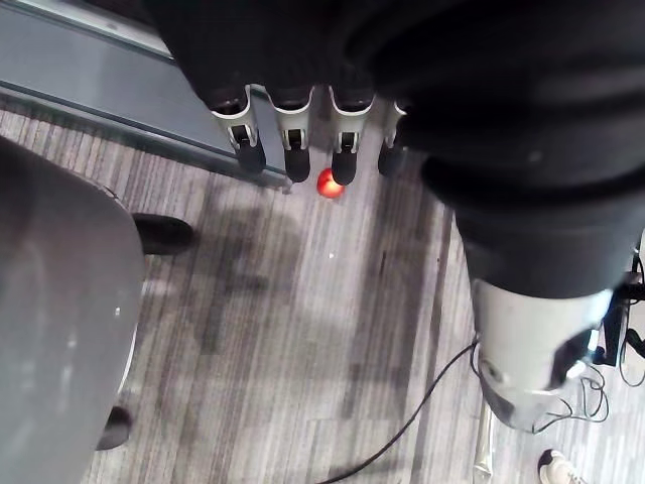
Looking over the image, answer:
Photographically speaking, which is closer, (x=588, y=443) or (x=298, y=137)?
(x=298, y=137)

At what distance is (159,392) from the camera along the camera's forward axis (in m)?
0.54

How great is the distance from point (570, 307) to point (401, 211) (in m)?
0.65

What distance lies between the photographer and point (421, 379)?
0.75m

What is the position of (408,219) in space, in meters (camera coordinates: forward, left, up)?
(0.723, -0.181, 0.077)

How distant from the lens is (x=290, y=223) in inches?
24.29

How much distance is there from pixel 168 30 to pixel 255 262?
54.2 cm

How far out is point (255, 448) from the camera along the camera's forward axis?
0.60m

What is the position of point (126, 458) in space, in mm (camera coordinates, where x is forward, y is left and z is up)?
(514, 348, -349)

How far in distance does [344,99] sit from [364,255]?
1.865 ft

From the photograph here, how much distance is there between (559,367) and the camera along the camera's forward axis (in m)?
0.11

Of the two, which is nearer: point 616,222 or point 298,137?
point 616,222

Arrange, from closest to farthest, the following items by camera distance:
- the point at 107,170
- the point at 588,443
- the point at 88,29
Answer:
the point at 88,29 → the point at 107,170 → the point at 588,443

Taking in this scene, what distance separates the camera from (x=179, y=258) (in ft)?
1.78

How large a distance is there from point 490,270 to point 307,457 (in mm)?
705

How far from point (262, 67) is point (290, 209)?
0.55 m

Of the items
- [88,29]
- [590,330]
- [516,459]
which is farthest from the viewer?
[516,459]

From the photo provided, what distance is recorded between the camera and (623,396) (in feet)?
3.42

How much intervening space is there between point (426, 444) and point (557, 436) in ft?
1.63

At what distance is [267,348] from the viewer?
23.92 inches

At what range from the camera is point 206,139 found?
48.4cm

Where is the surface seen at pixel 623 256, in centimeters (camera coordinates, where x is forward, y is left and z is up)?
(7.3, -6.9, -0.1)

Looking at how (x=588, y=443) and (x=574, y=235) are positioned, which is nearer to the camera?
(x=574, y=235)
